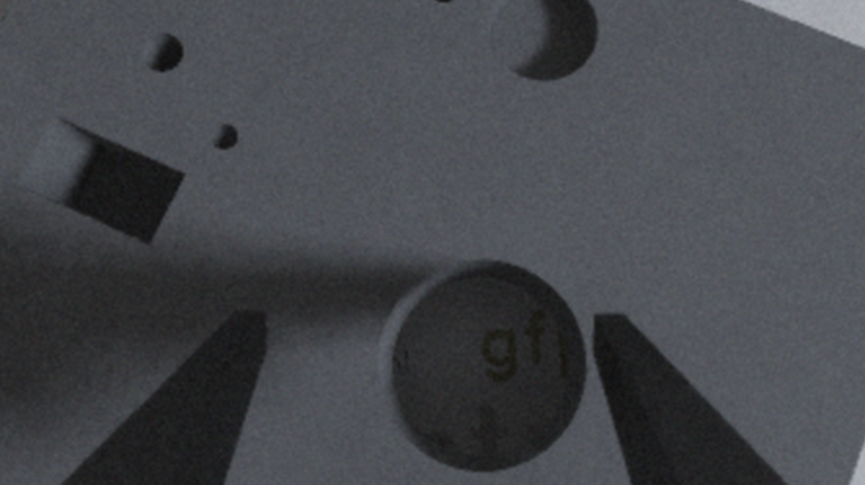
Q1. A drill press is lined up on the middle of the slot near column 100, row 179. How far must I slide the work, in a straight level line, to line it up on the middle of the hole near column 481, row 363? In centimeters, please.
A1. 8.6

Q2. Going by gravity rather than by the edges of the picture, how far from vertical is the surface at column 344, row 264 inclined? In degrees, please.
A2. 90

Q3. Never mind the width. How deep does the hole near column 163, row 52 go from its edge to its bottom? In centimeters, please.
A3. 1.2

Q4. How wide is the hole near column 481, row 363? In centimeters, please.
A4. 4.1

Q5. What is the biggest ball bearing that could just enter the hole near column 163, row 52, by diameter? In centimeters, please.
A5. 0.8

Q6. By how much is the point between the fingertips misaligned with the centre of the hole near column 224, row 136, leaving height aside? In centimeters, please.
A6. 5.9

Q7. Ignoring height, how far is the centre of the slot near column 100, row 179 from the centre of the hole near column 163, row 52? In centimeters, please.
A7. 2.9

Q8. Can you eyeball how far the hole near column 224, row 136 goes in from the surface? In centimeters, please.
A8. 0.6

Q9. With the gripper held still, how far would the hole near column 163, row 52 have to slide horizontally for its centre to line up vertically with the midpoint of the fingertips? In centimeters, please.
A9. 8.2

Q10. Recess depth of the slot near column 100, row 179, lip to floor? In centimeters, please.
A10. 2.7

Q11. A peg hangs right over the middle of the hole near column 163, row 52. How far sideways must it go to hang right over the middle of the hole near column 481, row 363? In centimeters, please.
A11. 9.2

